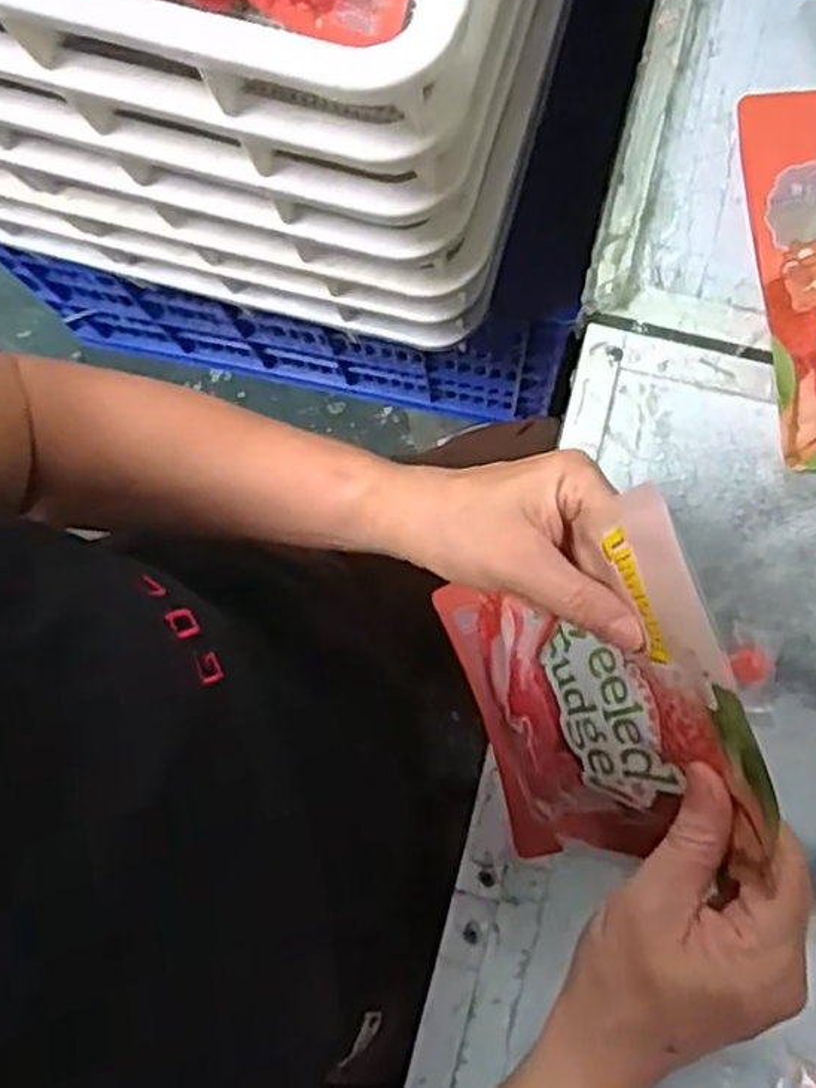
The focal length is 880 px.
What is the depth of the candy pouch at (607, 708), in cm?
41.2
